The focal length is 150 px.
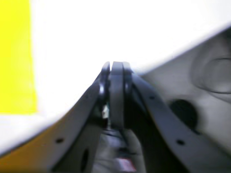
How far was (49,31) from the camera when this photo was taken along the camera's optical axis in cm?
16.8

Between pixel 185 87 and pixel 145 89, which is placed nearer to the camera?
pixel 145 89

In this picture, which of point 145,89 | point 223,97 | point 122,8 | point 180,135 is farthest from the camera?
point 223,97

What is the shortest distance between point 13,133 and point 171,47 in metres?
0.201

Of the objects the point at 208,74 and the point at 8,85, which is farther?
the point at 208,74

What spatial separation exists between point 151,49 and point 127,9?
49mm

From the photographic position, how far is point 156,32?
6.40 inches

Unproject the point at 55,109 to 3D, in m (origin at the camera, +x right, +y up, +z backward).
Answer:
(-0.067, -0.026, -0.173)

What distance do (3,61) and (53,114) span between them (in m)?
0.080

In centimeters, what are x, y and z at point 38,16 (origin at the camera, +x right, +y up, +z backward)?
(-8.3, 7.6, -16.7)

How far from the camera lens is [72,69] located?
0.554 feet

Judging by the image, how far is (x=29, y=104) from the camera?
174mm

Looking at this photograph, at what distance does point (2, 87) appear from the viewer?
0.174 m

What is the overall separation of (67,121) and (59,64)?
116mm

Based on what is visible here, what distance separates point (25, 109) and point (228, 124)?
967 millimetres

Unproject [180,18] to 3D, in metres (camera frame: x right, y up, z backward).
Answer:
(0.069, 0.072, -0.161)

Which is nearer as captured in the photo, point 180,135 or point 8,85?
point 180,135

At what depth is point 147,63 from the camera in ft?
0.541

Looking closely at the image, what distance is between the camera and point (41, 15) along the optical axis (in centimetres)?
16.7

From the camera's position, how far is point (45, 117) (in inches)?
6.87

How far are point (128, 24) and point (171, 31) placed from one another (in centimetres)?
4.6

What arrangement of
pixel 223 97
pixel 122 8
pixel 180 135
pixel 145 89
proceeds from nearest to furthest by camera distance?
pixel 180 135
pixel 145 89
pixel 122 8
pixel 223 97

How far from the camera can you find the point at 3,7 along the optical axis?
169 mm
